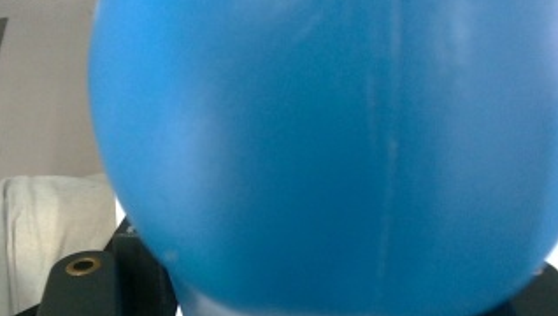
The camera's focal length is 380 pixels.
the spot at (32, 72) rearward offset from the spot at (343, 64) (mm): 1208
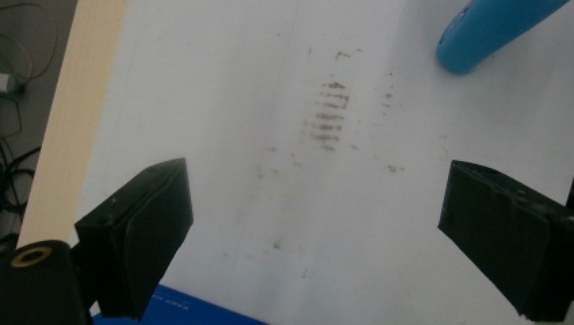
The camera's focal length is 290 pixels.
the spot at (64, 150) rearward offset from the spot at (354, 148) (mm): 70
